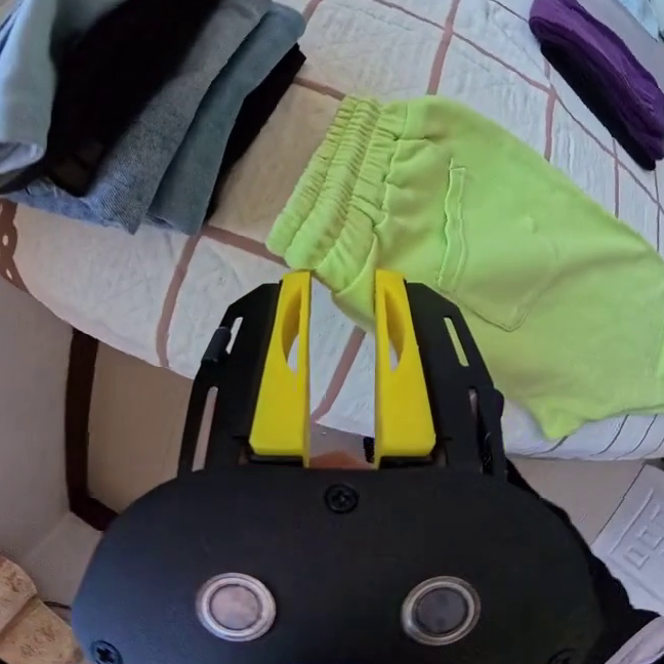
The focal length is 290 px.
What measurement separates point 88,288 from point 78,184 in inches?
8.16

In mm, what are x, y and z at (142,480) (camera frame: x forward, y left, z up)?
(1007, 788, -667)

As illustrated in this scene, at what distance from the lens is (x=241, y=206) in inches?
10.47

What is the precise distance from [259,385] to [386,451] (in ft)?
0.12

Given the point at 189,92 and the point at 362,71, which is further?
the point at 362,71

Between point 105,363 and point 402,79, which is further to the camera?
point 105,363

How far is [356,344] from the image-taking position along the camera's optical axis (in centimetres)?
30.0

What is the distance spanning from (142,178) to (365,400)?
11.55 inches

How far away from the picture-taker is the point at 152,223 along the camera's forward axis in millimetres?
221

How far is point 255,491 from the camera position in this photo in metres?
0.05

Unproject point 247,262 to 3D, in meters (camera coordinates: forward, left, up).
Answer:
(0.275, 0.085, 0.068)

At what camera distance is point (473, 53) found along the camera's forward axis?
0.26 meters

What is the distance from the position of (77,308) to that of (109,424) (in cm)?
97.3

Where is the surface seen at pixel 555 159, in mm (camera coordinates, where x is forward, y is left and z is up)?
(291, -332, 233)

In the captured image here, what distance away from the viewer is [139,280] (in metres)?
0.28

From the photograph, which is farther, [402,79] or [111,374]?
[111,374]

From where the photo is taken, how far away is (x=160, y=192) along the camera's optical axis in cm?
18.0

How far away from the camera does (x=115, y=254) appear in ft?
0.87

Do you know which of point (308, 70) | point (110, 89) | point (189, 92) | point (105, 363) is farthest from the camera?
point (105, 363)

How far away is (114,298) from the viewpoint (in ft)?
0.92

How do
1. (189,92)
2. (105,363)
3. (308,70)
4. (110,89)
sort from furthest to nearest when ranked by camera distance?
1. (105,363)
2. (308,70)
3. (189,92)
4. (110,89)

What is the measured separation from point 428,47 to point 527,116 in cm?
17.4

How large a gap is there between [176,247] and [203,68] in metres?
0.18
